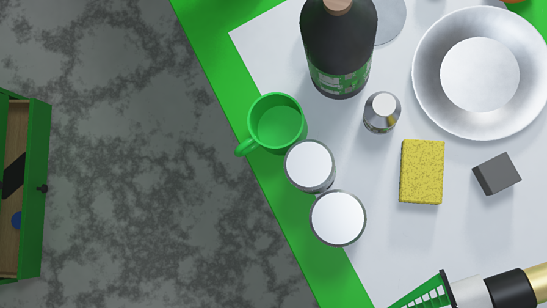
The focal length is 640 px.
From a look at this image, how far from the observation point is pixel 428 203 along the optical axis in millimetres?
901

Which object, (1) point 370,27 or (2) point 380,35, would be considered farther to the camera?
(2) point 380,35

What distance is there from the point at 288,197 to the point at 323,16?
0.338 m

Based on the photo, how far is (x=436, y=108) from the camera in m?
0.913

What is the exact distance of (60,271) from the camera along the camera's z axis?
1.920 m

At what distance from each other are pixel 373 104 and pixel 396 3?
202 millimetres

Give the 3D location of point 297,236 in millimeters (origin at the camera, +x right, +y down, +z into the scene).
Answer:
(35, 120, 929)

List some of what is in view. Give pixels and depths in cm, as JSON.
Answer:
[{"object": "bottle", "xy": [381, 112], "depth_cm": 82.9}, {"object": "mug", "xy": [273, 124], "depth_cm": 94.7}, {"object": "can", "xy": [337, 218], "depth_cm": 81.6}]

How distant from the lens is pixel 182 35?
1960 mm

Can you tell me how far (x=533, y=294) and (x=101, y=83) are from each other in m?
1.533

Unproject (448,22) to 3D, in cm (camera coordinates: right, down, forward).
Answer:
(25.2, -18.9, 92.3)

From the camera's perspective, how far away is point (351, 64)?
2.453ft

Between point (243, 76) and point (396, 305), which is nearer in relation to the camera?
point (396, 305)

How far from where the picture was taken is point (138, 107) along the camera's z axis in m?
1.950

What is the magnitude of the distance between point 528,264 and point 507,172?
138mm

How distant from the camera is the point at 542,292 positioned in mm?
744

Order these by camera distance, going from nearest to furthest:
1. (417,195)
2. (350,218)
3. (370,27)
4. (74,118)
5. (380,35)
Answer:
1. (370,27)
2. (350,218)
3. (417,195)
4. (380,35)
5. (74,118)

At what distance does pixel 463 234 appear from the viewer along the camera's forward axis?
0.903 m
